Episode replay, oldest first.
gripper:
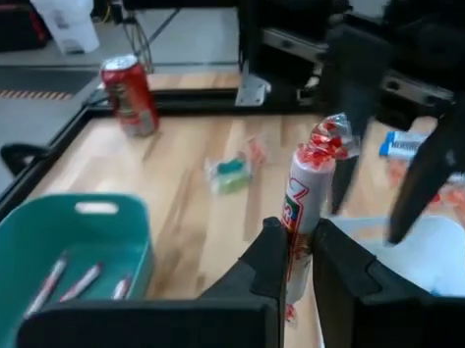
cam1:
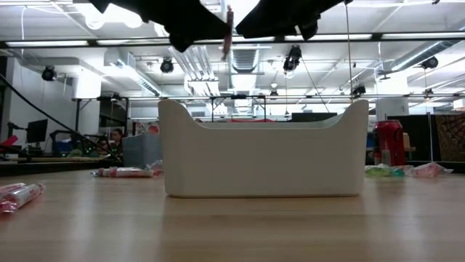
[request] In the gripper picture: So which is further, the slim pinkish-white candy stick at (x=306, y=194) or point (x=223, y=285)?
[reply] the slim pinkish-white candy stick at (x=306, y=194)
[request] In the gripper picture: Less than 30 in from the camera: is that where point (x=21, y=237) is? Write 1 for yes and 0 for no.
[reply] 1
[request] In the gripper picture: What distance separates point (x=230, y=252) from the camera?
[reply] 14.5 in
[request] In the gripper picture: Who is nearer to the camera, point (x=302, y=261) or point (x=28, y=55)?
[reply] point (x=302, y=261)
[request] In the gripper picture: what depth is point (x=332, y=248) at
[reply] 3.1 in
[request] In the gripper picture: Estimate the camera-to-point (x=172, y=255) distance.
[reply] 14.8 in
